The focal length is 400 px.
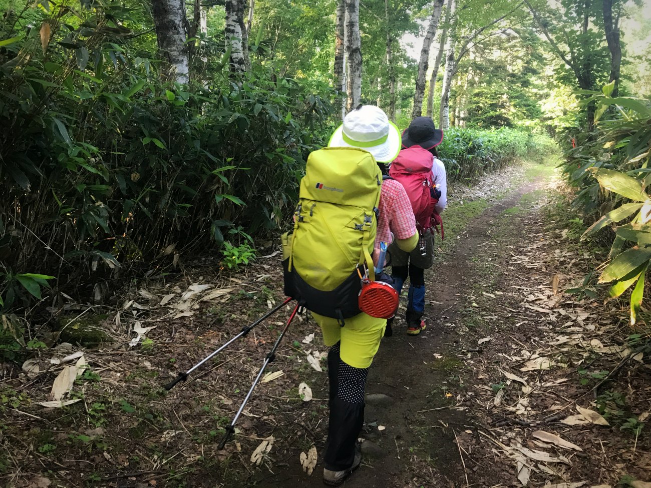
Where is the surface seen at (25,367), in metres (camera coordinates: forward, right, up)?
(2.76, -2.08, -0.86)

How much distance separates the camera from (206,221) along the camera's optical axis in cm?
443

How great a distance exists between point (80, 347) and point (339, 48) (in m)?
10.3

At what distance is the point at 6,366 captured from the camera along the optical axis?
2695mm

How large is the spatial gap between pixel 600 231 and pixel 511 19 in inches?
777

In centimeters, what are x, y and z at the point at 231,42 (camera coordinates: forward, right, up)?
(570, -136, 289)

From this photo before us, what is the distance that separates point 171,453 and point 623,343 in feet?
12.6

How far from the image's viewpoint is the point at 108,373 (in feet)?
9.66

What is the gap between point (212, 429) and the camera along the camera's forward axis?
2809 millimetres

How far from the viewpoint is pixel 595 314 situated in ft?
13.7

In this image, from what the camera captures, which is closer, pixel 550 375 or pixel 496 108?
pixel 550 375

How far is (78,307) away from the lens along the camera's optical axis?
11.3ft

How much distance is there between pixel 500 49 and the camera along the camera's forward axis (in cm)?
2886

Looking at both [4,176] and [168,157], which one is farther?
[168,157]

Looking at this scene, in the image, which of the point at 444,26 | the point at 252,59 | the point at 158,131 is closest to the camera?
the point at 158,131

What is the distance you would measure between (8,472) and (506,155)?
2142cm

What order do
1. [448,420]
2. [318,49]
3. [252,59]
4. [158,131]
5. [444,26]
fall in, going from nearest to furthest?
[448,420] < [158,131] < [252,59] < [444,26] < [318,49]

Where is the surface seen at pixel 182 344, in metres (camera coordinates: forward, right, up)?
(3.47, -1.26, -0.88)

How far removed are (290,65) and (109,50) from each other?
17.6 feet

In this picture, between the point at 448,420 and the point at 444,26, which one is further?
the point at 444,26

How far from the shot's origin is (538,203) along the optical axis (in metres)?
11.5

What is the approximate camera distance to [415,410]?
10.6 ft

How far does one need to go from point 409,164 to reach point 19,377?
3433 millimetres
